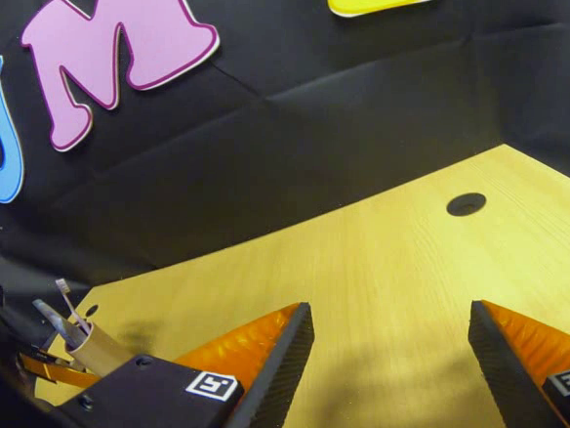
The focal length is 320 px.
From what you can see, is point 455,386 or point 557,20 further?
point 557,20

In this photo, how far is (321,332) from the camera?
28.1cm

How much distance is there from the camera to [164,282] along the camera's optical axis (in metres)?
0.560

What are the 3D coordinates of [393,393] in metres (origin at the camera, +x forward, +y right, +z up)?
(0.185, 0.064, -0.151)

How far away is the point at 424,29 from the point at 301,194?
1.093ft

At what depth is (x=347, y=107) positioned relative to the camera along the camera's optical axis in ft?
1.326

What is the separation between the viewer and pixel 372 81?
37.8 centimetres

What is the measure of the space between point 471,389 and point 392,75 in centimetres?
41.5

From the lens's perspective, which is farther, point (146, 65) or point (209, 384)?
point (146, 65)

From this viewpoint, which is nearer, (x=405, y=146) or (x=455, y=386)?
(x=455, y=386)

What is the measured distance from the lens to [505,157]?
382 mm

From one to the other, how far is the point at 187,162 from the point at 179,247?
20.3cm

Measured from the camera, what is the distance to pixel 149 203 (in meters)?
0.523

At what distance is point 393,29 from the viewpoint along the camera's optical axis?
33.0 centimetres

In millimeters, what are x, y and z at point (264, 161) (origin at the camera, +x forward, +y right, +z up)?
(464, -33, 86)

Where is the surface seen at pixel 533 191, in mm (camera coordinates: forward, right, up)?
(293, 295, 23)

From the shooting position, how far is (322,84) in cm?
38.8

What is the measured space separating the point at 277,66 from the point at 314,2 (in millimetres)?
111

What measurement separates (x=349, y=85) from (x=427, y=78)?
0.364 ft

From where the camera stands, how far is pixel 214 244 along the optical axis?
571 mm

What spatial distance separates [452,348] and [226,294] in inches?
11.98

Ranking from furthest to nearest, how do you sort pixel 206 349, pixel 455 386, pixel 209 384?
pixel 455 386 → pixel 206 349 → pixel 209 384

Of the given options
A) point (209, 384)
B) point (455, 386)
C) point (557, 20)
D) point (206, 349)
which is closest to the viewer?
point (209, 384)
